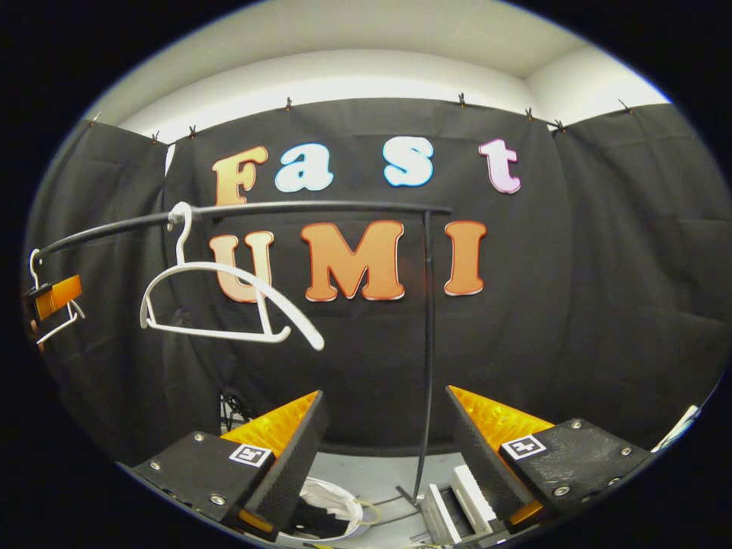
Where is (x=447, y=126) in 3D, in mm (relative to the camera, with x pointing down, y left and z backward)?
(-757, -357, -860)

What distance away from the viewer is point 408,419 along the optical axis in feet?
3.294

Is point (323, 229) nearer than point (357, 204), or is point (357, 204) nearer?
point (357, 204)

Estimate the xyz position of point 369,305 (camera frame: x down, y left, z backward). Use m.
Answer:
(0.137, -0.013, -0.942)

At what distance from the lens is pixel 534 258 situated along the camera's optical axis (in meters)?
0.865

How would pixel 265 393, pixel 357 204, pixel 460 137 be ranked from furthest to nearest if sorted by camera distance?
pixel 265 393
pixel 460 137
pixel 357 204

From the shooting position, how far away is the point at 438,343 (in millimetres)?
936

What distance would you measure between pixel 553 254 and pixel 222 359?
5.682 feet

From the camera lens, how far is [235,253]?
3.128ft

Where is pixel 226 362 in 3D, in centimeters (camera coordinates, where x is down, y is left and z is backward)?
(52.0, 74.7, -105.6)

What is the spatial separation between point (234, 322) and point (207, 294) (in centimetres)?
23.3

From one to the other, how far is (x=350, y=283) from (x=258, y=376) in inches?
29.08

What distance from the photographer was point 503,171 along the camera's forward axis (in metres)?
0.849

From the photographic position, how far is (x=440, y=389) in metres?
0.957

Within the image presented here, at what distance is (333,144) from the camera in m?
0.893

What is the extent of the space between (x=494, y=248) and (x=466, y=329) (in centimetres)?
39.8

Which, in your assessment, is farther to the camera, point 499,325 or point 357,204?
point 499,325

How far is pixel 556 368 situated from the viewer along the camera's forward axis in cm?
89.1

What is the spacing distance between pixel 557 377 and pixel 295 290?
1.402 m

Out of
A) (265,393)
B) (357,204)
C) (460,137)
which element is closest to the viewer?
(357,204)

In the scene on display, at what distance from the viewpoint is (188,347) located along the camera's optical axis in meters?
0.946

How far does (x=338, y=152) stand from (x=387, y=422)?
4.754ft
